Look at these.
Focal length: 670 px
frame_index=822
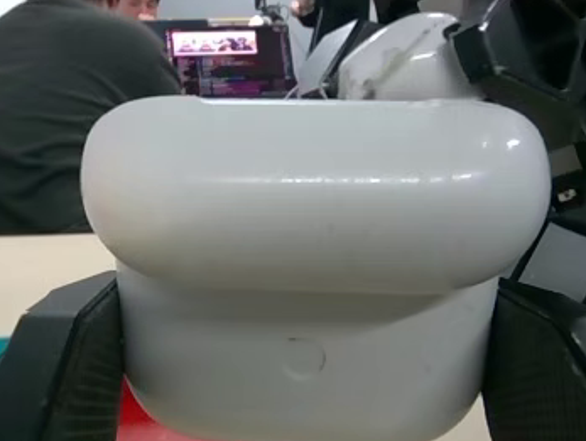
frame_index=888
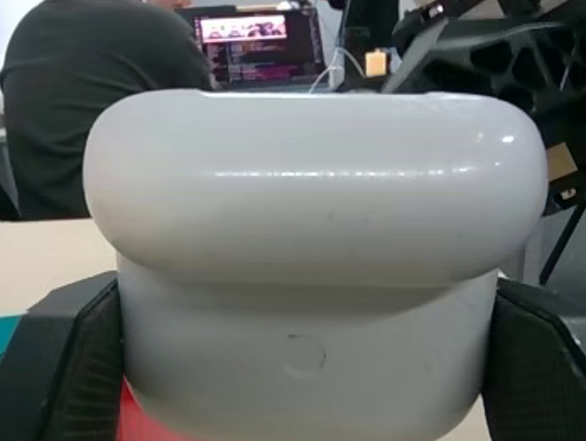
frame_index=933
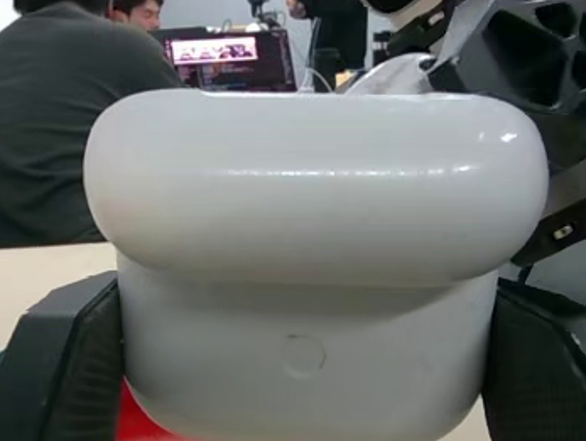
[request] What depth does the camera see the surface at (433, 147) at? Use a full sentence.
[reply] The camera sees the surface at (433, 147) at a depth of 78 mm.
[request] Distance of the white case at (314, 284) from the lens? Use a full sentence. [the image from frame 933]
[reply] Along the camera's viewing axis, the white case at (314, 284) is 82 mm out.
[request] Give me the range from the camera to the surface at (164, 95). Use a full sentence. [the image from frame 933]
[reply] The surface at (164, 95) lies at roughly 85 mm from the camera.
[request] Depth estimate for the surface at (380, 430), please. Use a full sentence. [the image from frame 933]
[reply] The surface at (380, 430) sits 90 mm from the camera.
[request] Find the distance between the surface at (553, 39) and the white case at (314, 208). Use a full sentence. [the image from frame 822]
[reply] A string stretched from the surface at (553, 39) to the white case at (314, 208) would measure 65 mm.
